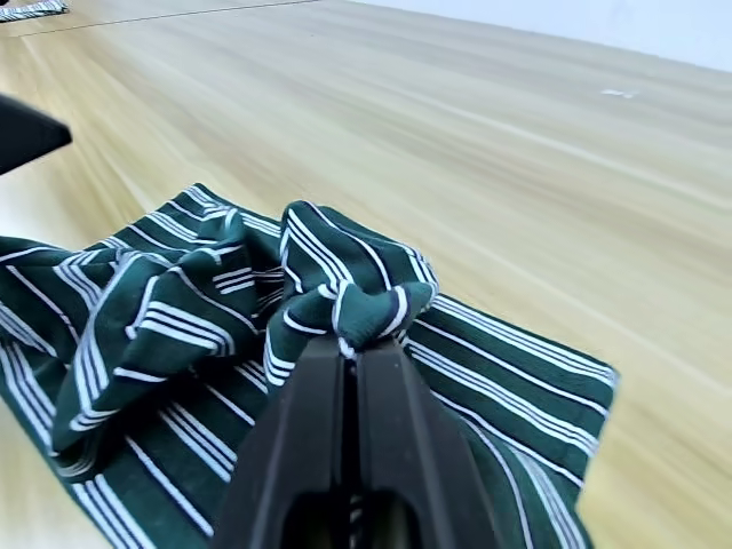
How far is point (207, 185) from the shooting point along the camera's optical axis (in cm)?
27.0

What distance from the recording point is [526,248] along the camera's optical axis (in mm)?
212

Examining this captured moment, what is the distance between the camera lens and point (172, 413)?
0.13 metres

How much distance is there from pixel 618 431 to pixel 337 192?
21.6 cm

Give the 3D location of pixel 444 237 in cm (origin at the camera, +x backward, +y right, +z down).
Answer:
(-22.1, 5.1, -3.8)

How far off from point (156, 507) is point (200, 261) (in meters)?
0.09

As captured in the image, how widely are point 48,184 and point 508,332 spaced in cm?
36.1

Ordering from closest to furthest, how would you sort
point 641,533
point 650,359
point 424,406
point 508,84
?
point 424,406 → point 641,533 → point 650,359 → point 508,84

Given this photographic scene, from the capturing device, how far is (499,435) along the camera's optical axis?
0.13 meters

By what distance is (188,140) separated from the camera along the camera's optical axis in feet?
1.08

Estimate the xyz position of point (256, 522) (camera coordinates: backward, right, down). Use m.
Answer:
(-0.051, -0.016, 0.033)

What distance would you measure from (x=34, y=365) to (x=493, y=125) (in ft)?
1.24

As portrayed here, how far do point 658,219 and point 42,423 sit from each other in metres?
0.35

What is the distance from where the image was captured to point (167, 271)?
0.430 feet

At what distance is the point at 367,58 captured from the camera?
0.48 meters

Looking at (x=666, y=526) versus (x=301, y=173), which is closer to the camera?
(x=666, y=526)

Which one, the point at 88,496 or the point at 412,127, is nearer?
the point at 88,496

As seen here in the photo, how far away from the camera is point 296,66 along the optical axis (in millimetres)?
469

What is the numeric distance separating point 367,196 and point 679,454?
21.9 centimetres

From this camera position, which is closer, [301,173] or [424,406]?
[424,406]

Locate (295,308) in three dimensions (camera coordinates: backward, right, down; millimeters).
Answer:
(-108, -22, 3)

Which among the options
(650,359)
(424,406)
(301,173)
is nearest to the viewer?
(424,406)

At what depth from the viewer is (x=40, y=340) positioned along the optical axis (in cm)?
15.2
